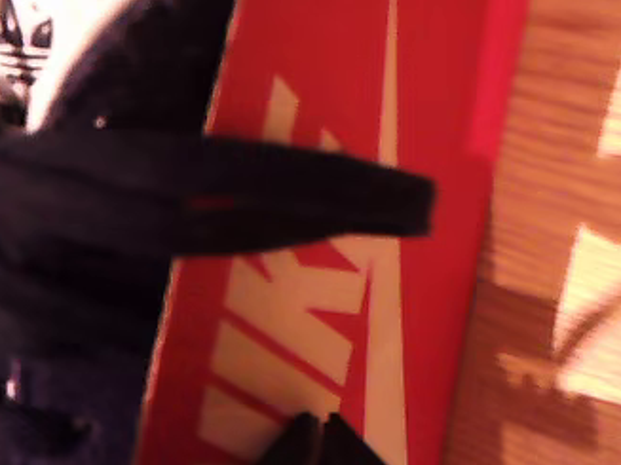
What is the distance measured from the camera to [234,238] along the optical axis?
0.332ft

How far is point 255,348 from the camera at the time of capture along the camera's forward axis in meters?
0.113

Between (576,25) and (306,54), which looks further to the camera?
(576,25)

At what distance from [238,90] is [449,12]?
5.8cm

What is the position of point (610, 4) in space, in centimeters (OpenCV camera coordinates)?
(5.8, -4.4, 16.9)

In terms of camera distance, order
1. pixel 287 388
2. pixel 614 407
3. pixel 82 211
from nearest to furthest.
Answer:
pixel 82 211
pixel 287 388
pixel 614 407

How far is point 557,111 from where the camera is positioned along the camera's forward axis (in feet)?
0.561

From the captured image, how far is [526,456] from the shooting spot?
16.5 centimetres

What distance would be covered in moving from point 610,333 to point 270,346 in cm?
7.5

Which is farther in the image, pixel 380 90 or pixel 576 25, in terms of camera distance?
pixel 576 25

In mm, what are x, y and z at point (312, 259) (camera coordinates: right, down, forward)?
(0, 4, 122)

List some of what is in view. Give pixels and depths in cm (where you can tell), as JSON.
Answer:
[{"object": "red lettered panel", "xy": [325, 295], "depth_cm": 12.6}, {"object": "dark laced shoe", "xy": [8, 272]}]

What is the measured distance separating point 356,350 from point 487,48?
2.57 inches

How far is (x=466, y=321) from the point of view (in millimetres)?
174

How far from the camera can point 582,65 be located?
0.557 ft

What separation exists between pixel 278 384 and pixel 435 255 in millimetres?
50

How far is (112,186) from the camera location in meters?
0.099

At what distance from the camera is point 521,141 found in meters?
0.174
